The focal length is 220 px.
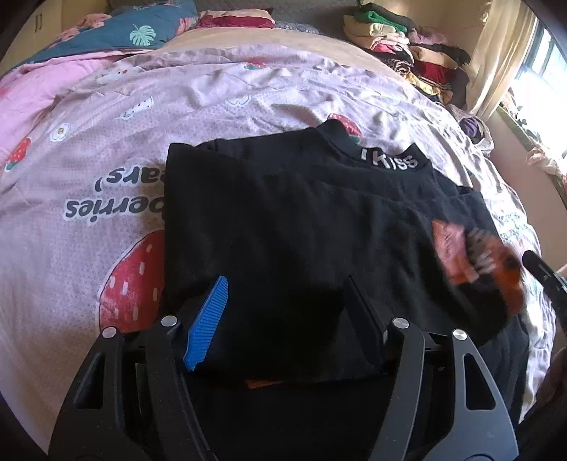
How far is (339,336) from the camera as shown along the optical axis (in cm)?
10.5

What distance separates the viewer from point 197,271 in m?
0.11

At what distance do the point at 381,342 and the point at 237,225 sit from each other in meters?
0.10

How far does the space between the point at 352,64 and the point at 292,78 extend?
1.581 ft

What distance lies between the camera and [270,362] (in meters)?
0.10

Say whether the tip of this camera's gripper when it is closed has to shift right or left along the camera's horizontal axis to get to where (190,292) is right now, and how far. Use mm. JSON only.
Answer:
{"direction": "left", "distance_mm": 48}

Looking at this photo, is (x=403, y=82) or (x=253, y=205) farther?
(x=403, y=82)

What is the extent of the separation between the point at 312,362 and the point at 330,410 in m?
0.04

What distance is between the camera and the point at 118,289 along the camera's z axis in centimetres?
11.2

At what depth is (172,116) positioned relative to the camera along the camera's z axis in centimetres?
21.0

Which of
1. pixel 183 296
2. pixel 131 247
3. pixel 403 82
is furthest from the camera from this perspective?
pixel 403 82

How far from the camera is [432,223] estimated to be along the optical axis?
0.571 feet

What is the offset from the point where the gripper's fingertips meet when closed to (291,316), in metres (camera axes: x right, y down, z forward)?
(0.005, 0.012, -0.022)

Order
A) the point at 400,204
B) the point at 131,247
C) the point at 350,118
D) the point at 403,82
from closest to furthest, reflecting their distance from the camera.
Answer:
the point at 131,247 < the point at 400,204 < the point at 350,118 < the point at 403,82

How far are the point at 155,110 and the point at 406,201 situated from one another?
1.006ft

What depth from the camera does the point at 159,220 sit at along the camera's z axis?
14.6cm

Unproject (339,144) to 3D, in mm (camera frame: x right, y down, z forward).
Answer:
(57, -82, 204)

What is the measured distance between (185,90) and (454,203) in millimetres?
389

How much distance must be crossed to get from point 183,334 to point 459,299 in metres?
0.19

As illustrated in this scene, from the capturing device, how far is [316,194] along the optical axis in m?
0.16

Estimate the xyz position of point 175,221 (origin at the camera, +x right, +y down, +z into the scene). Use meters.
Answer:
(-0.066, -0.003, 0.124)

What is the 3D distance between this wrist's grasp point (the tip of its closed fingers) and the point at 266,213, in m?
0.04

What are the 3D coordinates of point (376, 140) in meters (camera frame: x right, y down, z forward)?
(0.125, -0.114, 0.257)

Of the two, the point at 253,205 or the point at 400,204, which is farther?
the point at 400,204

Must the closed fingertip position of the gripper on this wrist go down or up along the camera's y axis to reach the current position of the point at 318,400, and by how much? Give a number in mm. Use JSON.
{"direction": "down", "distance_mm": 62}

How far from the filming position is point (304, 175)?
170 mm

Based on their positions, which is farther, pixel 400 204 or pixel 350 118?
pixel 350 118
